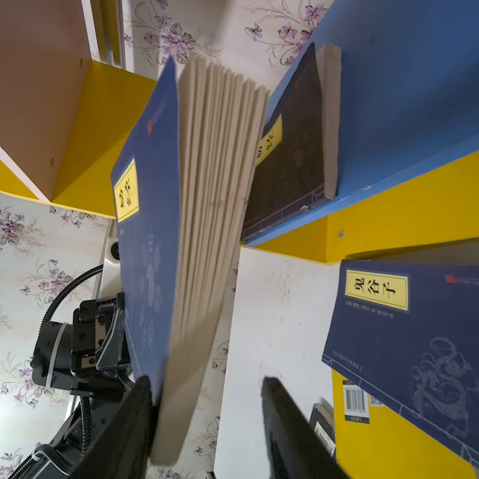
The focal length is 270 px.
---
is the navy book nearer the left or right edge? right
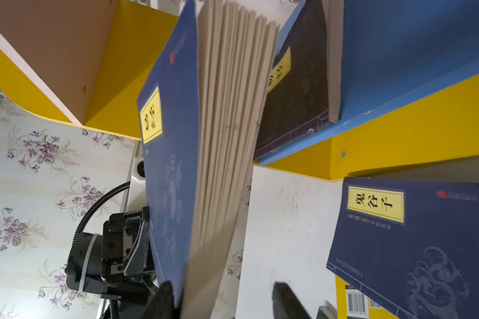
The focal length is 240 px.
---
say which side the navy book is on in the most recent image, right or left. right
